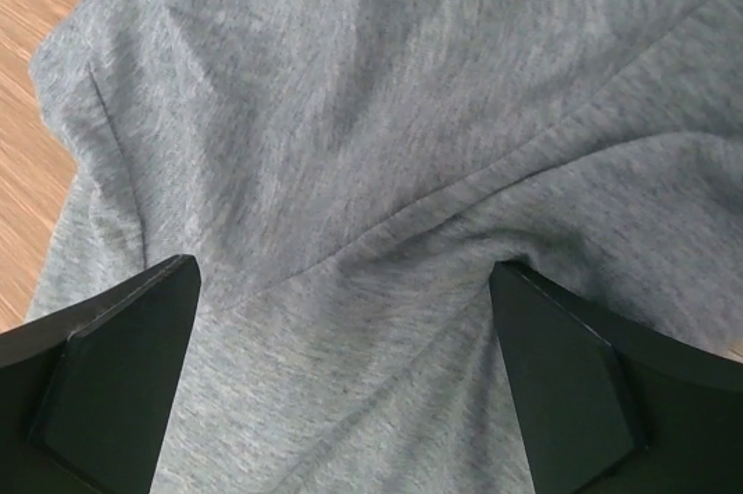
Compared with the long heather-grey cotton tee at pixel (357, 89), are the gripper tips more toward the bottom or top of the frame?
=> bottom
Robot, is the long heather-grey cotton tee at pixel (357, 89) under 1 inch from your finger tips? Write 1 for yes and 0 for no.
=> 0
